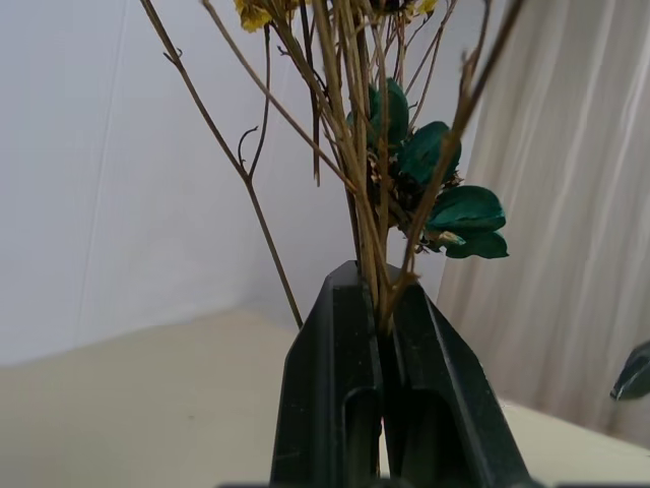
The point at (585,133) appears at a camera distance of 1.06 metres.
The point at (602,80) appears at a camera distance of 1.03 metres.
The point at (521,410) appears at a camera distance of 0.66 metres.
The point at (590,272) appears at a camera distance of 1.11 metres.
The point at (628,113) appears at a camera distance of 1.02 metres.
